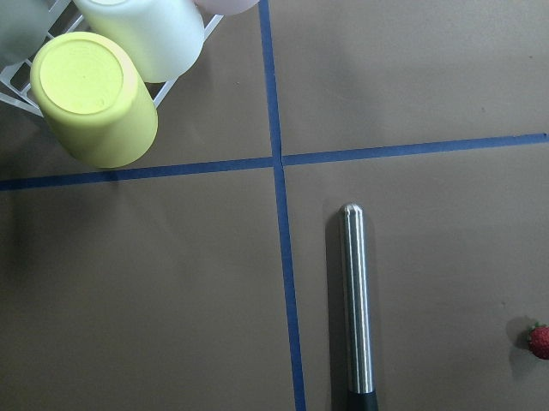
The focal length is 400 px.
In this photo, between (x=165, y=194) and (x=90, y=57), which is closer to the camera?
(x=90, y=57)

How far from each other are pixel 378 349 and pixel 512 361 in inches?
5.20

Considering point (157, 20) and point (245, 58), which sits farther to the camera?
point (245, 58)

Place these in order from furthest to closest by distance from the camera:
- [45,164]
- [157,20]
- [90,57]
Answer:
[45,164]
[157,20]
[90,57]

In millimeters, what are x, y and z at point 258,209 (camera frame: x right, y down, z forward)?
(-16, 1, 380)

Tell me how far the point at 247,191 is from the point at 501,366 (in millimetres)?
299

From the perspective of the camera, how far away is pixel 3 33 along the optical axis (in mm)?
280

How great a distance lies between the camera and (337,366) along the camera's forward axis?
0.380 metres

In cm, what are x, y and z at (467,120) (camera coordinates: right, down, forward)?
(18.6, -8.5, 38.7)

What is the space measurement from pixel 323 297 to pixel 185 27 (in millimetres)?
259

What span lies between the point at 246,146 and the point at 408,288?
0.206 m

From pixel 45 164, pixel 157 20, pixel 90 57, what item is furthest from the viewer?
pixel 45 164

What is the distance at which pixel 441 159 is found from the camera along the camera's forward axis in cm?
38.6

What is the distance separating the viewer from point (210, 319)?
378mm

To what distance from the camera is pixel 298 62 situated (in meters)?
0.383

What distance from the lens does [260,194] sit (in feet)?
1.249

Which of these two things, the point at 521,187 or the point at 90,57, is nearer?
the point at 90,57

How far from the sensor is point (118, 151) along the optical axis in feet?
0.895

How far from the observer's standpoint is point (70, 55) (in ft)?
0.724

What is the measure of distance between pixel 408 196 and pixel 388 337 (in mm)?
137

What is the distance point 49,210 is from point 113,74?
0.207 meters

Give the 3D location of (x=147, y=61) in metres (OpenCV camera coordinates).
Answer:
(-0.087, -0.100, 0.273)

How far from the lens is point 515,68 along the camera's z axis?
0.388 meters
